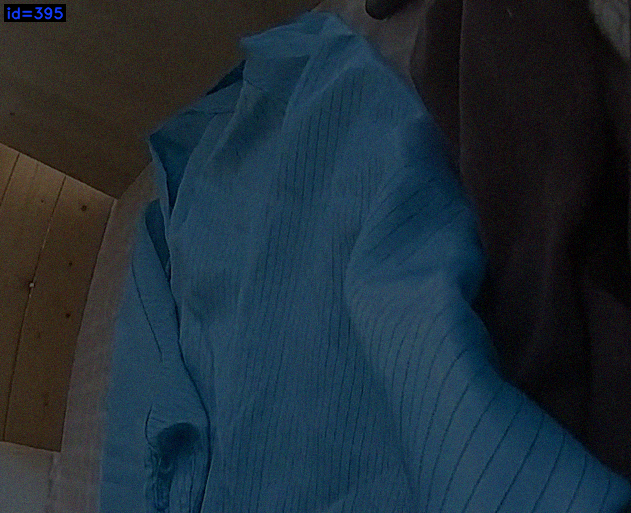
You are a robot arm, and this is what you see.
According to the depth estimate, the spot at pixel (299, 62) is 13.5 in from the camera.
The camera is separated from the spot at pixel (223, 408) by 11.6 in.
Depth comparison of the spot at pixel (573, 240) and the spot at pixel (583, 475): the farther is the spot at pixel (573, 240).
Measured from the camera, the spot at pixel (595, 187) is 4.7 in away.
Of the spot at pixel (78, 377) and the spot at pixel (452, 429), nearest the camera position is the spot at pixel (452, 429).
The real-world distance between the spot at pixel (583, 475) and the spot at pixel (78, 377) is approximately 30.4 in.
